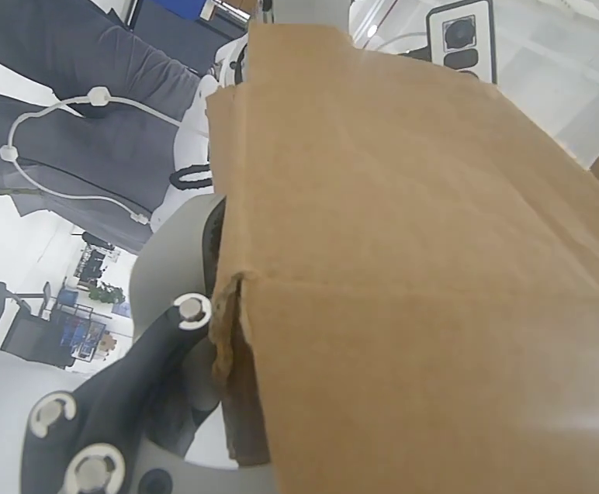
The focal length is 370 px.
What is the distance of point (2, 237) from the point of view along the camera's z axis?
2.426 m

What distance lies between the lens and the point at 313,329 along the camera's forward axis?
6.6 centimetres

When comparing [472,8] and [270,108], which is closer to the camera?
[270,108]

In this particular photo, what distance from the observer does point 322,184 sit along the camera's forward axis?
8.9 cm

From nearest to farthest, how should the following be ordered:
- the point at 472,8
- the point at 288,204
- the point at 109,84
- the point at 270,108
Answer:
1. the point at 288,204
2. the point at 270,108
3. the point at 472,8
4. the point at 109,84

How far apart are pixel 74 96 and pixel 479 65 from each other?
80.9 centimetres

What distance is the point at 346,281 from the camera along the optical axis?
0.073 metres

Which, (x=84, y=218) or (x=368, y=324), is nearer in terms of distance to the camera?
(x=368, y=324)

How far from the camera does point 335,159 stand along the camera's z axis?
0.314 ft

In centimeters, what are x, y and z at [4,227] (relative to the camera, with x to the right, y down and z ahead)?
(-215.9, -13.5, 239.8)

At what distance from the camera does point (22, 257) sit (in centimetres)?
296.0

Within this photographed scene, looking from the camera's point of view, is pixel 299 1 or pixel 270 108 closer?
pixel 270 108

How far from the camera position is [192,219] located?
108 mm

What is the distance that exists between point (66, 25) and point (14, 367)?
27.39 inches

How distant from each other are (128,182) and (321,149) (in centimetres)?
71.9

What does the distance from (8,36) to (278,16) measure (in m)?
0.827

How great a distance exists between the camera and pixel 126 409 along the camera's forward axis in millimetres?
66

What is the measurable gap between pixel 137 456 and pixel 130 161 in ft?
2.467

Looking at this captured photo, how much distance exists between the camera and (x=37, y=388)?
33.6 cm

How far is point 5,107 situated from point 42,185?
165mm

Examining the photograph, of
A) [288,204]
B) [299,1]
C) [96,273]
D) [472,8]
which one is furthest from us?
[96,273]

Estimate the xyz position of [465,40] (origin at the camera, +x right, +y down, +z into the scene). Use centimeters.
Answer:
(9.3, -11.6, 21.6)

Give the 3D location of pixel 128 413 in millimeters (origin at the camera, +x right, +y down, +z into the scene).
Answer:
(-32, 31, 66)
